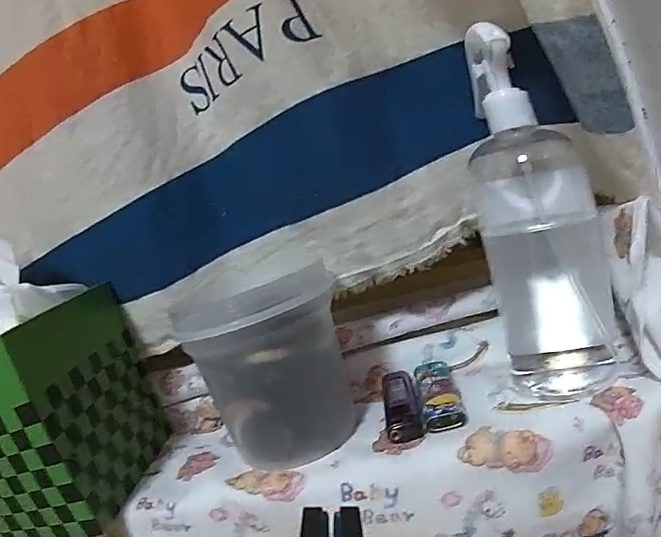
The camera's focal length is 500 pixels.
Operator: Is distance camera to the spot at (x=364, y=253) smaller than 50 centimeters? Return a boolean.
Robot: True
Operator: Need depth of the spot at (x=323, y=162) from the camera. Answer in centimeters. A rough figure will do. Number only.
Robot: 29
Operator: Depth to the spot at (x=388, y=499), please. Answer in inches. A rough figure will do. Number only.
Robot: 9
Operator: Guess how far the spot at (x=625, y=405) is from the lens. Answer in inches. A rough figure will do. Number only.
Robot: 9
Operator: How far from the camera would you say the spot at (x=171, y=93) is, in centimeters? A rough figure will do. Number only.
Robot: 32
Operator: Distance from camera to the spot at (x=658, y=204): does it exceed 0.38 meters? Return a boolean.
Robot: False
